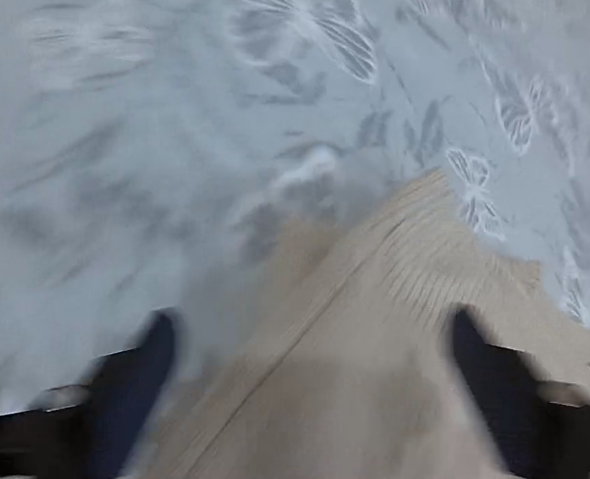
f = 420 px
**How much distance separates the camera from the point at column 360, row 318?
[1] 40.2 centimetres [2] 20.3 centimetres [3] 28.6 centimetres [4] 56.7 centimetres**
[2] 20.3 centimetres

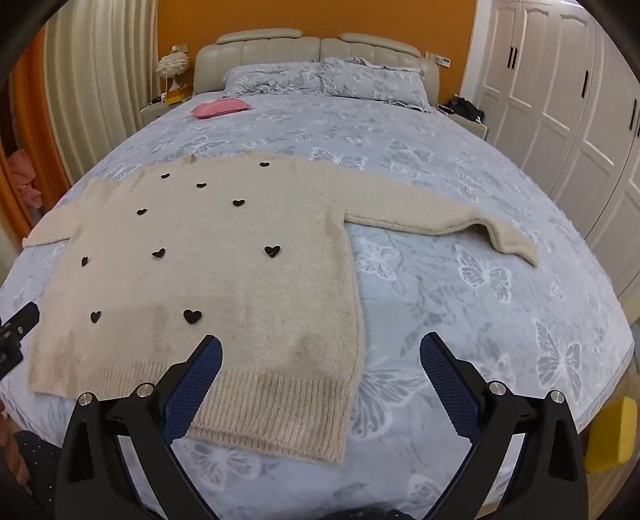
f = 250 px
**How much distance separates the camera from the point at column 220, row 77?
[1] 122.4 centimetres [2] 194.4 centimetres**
[1] 122.4 centimetres

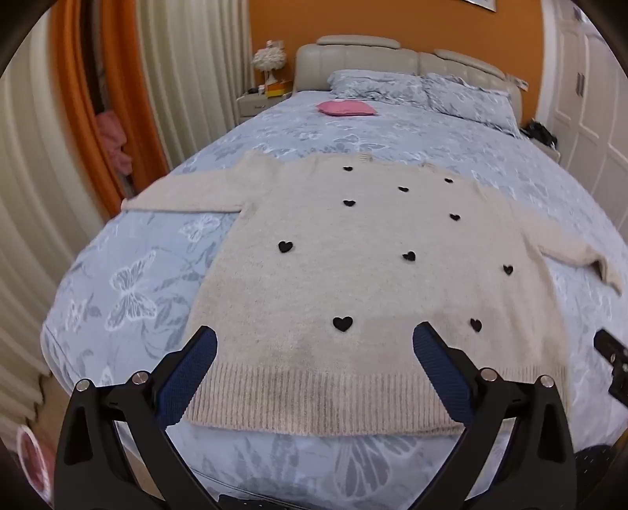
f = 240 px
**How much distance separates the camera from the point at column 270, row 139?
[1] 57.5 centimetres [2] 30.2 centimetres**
[1] 57.5 centimetres

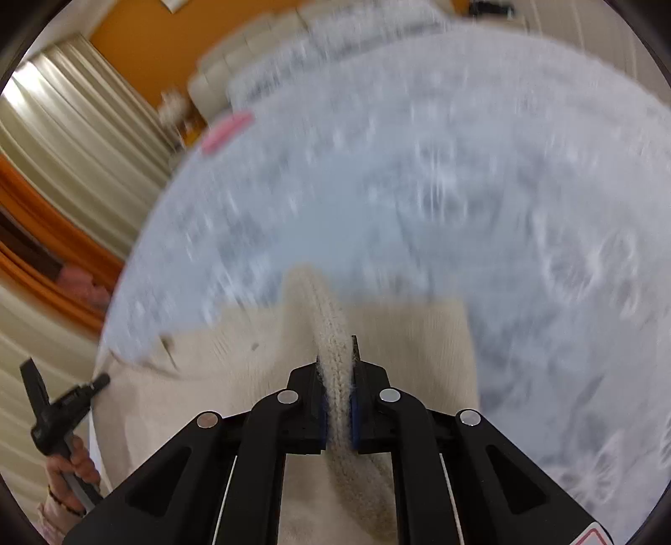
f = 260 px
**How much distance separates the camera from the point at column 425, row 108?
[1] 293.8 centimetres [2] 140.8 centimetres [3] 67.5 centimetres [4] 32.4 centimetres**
[4] 32.4 centimetres

